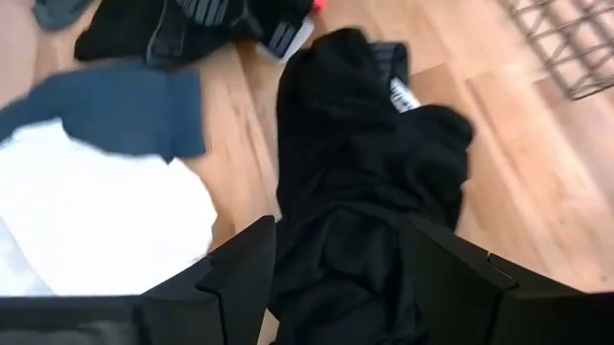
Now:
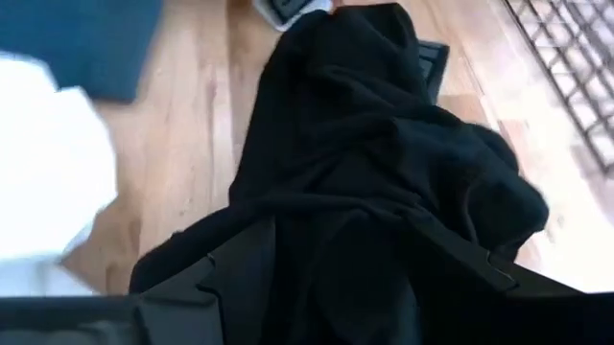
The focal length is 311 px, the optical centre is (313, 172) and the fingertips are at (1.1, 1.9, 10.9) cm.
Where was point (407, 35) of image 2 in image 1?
[362, 56]
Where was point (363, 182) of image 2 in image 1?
[345, 180]
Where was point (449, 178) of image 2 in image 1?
[397, 165]
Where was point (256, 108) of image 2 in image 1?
[279, 136]
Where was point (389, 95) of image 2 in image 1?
[356, 109]
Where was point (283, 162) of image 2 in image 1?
[301, 173]
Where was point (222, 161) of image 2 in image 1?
[267, 173]
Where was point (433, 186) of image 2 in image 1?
[387, 170]
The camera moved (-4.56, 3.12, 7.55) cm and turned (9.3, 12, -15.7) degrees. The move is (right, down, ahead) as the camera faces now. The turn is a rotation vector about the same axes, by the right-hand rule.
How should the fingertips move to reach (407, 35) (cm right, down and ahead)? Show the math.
Match in image 1: (362, 56)
Lens distortion: small
Without the rotation = (362, 56) rotated by (-9.3, -12, 15.7) degrees = (318, 120)
Shift in x = 318 - 407 = -89 px
Pixels from centre = 318 - 313 = 5 px
Depth = (focal length * move right - pixels from centre * move ahead) / shift = (311 * (-4.56) - 5 * 7.55) / (-89) = (-1418.16 - 37.75) / (-89) = -1455.91 / (-89) = 16.4 cm
Right of the camera = (x - centre x) * depth / focal length = (407 - 313) * 16.4 / 311 = 5.0 cm
Down from the camera = (y - centre y) * depth / focal length = (35 - 172) * 16.4 / 311 = -7.2 cm
From the fingertips = (right, down, depth) - fingertips = (5.0, -7.2, 16.4) - (1.1, 1.9, 10.9) = (3.9, -9.1, 5.5) cm
Between the fingers? no
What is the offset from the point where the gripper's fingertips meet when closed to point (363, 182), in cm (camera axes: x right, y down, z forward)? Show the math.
Match in image 1: (345, 180)
Lens distortion: small
Without the rotation = (345, 180) rotated by (-9.3, -12, 15.7) degrees = (270, 230)
Shift in x = 270 - 363 = -93 px
Pixels from centre = 270 - 313 = -43 px
Depth = (focal length * move right - pixels from centre * move ahead) / shift = (311 * (-4.56) - (-43) * 7.55) / (-93) = (-1418.16 - (-324.65)) / (-93) = -1093.51 / (-93) = 11.8 cm
Right of the camera = (x - centre x) * depth / focal length = (363 - 313) * 11.8 / 311 = 1.9 cm
Down from the camera = (y - centre y) * depth / focal length = (182 - 172) * 11.8 / 311 = 0.4 cm
From the fingertips = (right, down, depth) - fingertips = (1.9, 0.4, 11.8) - (1.1, 1.9, 10.9) = (0.8, -1.5, 0.9) cm
Between the fingers? maybe
